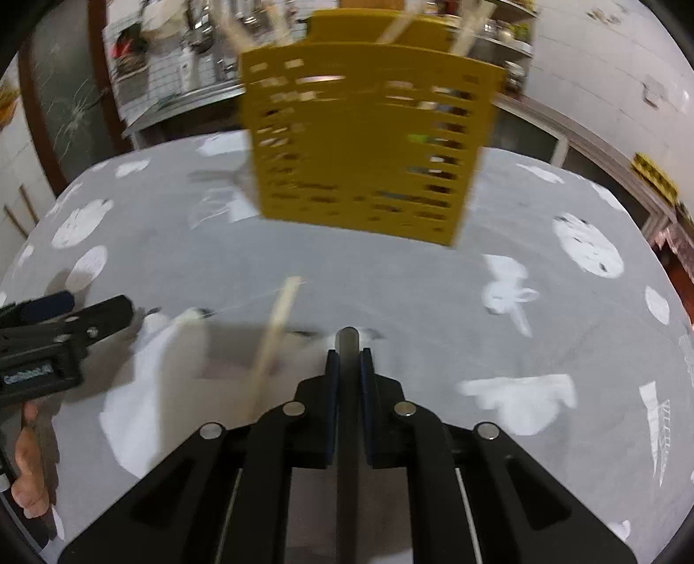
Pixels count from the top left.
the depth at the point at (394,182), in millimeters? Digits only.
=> 163
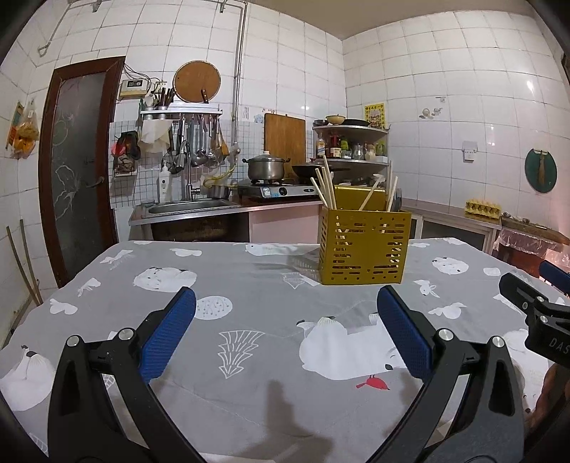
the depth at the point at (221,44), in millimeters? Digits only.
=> 1301
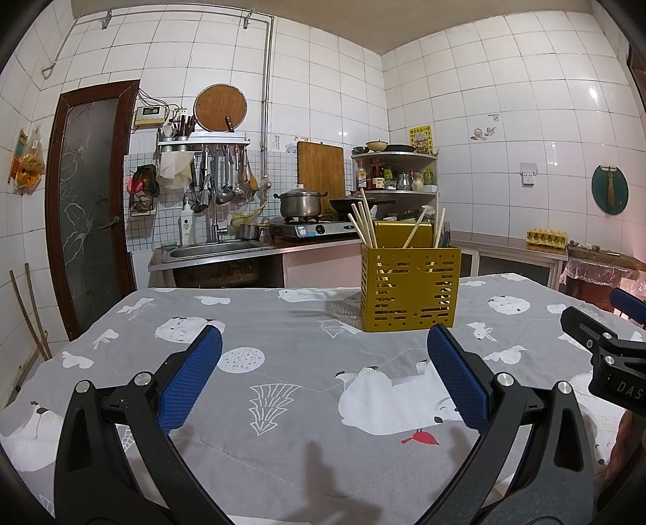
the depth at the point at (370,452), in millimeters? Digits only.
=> 155
